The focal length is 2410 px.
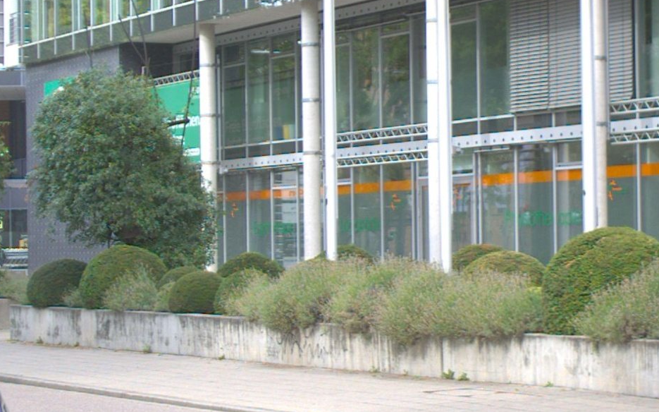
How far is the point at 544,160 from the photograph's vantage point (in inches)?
1776

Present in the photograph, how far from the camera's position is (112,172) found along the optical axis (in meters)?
38.2

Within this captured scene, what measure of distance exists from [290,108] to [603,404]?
3222 cm

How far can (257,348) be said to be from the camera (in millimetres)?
32151

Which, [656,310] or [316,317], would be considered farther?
[316,317]

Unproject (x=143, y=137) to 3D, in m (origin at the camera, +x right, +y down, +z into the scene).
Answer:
(-2.95, -1.07, 38.11)

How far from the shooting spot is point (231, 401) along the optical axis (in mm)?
26388

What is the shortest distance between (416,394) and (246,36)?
3184cm

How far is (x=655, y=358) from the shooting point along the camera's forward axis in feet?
75.9

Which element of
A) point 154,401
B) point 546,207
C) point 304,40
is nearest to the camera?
point 154,401

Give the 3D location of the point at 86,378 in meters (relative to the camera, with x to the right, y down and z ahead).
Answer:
(-3.20, 2.26, 31.67)

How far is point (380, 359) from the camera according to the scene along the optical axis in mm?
28683

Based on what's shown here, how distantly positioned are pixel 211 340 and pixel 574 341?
32.7 feet

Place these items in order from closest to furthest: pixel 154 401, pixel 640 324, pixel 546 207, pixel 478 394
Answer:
1. pixel 640 324
2. pixel 478 394
3. pixel 154 401
4. pixel 546 207

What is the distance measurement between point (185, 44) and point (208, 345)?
25.6m

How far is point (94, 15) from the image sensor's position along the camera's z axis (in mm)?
61405

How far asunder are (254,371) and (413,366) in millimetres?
3686

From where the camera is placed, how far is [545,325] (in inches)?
990

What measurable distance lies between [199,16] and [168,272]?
18.8m

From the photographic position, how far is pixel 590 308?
956 inches

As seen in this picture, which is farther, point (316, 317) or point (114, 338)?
point (114, 338)

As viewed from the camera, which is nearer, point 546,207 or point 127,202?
point 127,202

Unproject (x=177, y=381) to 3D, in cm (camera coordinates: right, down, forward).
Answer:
(-186, 215, 2967)
